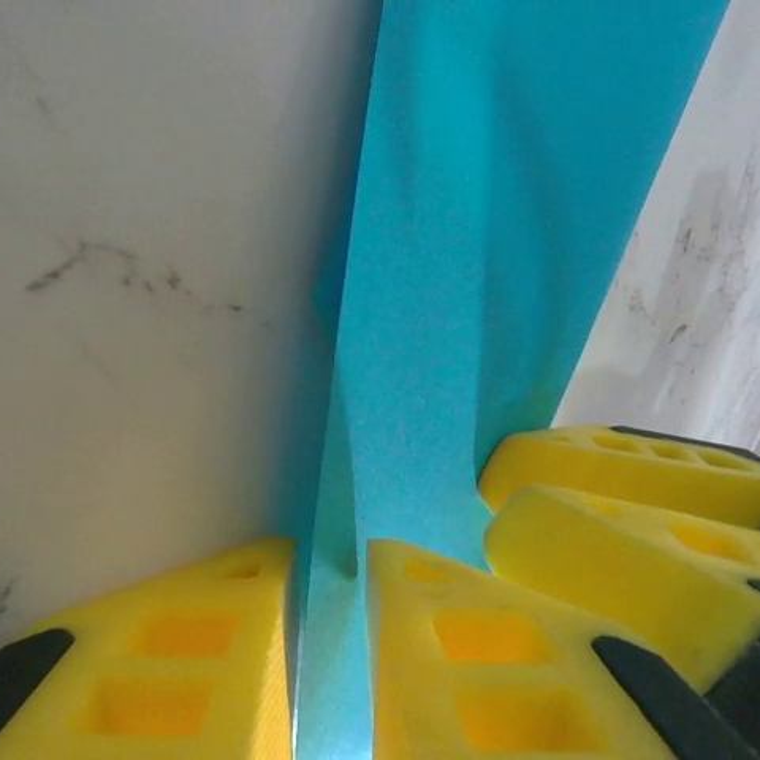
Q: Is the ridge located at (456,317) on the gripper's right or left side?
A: Should be right.
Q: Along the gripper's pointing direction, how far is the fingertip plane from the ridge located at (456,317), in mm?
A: Still 28 millimetres.
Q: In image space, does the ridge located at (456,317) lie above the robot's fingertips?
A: Yes.
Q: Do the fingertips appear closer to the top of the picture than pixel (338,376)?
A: No.
